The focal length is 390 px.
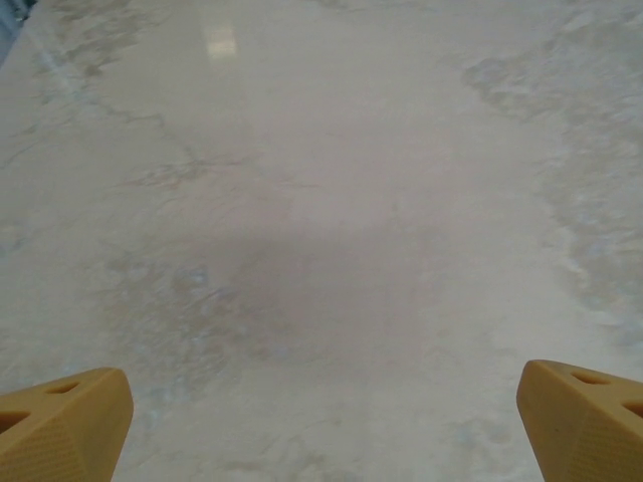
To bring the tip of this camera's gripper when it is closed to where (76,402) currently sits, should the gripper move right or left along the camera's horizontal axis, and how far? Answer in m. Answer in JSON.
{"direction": "left", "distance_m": 0.048}

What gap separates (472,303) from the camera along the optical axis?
267mm

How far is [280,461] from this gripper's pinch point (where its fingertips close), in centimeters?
15.8

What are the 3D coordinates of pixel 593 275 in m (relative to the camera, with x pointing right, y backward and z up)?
(0.197, -0.277, -0.027)

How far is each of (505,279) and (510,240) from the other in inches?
1.32

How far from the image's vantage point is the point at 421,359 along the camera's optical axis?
0.248 meters

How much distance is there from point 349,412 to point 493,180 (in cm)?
21.3

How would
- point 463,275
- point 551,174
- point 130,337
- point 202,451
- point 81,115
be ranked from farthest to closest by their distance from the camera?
1. point 81,115
2. point 551,174
3. point 463,275
4. point 130,337
5. point 202,451

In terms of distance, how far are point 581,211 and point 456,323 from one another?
14.5 centimetres

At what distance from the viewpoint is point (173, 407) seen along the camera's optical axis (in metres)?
0.233

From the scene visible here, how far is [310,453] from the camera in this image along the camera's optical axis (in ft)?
0.729

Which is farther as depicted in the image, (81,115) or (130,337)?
(81,115)

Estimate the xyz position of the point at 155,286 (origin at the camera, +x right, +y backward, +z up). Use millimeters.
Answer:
(-112, -270, -33)

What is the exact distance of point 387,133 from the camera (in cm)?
34.0

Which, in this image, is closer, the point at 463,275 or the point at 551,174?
the point at 463,275

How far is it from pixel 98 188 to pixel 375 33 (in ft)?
1.013

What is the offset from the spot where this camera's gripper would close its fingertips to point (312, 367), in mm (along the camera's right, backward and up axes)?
(-4, -152, -46)

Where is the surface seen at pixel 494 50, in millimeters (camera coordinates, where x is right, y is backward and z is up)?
(181, -397, 192)

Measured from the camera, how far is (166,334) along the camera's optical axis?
254mm

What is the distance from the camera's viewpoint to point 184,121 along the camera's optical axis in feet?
1.134

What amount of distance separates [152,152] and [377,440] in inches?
10.89

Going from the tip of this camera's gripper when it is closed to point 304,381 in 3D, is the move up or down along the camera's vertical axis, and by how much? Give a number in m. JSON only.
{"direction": "down", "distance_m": 0.054}

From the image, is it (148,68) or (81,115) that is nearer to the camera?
(81,115)

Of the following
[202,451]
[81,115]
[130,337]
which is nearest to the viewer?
[202,451]

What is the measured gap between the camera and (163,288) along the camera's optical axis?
0.270 metres

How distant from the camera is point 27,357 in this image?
24.6 cm

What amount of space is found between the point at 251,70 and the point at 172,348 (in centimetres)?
26.8
